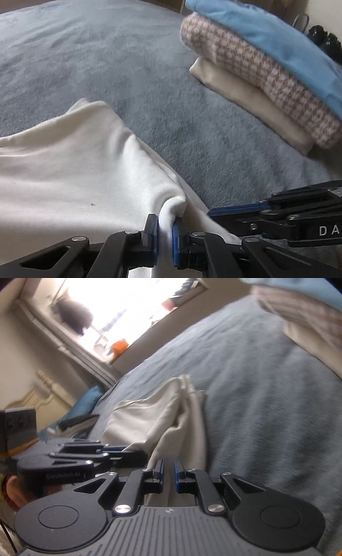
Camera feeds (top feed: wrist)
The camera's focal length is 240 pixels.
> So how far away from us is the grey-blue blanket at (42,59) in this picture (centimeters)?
36.1 cm
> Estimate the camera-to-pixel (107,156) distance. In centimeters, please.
19.3 cm
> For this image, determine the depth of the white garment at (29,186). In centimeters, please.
15.7 cm
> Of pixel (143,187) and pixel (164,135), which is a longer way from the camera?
pixel (164,135)
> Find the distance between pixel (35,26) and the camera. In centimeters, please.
46.0 cm
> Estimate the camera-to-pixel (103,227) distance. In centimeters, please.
14.4 cm
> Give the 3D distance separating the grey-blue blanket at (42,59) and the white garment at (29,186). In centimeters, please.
29.2 cm
